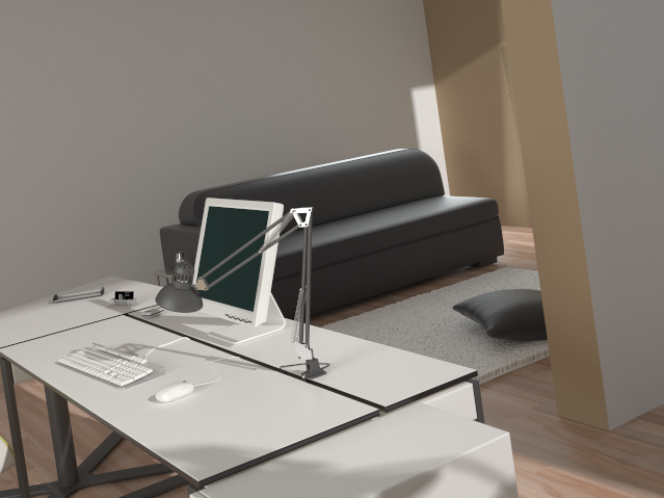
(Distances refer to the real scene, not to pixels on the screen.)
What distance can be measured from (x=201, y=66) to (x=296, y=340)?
476 centimetres

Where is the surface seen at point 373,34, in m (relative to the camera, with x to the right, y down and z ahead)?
(0.37, -1.86, 7.86)

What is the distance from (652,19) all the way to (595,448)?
1.70 meters

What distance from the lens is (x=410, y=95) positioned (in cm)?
814

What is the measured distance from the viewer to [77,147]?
644 cm

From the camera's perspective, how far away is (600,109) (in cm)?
356

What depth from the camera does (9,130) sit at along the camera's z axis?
616 cm

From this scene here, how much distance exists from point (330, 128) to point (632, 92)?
13.8 feet

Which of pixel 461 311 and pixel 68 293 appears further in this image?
pixel 461 311

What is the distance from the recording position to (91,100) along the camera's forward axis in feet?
21.2

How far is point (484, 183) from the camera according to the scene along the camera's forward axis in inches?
318

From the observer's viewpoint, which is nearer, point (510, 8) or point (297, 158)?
point (510, 8)

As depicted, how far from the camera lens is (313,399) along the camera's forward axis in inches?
93.3

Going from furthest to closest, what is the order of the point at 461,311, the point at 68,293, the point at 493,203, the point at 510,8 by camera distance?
1. the point at 493,203
2. the point at 461,311
3. the point at 68,293
4. the point at 510,8

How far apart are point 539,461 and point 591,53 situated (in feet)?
5.02

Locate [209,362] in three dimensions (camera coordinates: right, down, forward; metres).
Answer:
(-0.37, 0.33, 2.80)

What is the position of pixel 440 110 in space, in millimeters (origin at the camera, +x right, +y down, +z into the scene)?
(989, -1257, 8309)

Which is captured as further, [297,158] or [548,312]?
[297,158]

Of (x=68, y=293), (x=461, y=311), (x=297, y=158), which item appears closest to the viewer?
(x=68, y=293)

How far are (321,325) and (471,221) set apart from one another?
4.65 feet

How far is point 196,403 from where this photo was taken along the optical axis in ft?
8.06

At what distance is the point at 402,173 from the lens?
22.6ft

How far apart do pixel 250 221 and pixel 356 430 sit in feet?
3.11
